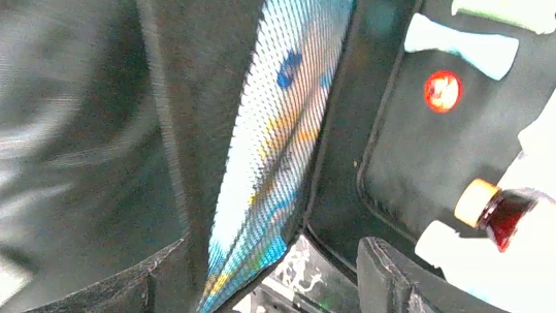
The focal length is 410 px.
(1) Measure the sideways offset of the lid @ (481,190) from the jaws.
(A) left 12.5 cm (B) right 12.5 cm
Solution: B
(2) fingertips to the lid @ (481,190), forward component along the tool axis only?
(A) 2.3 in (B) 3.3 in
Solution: B
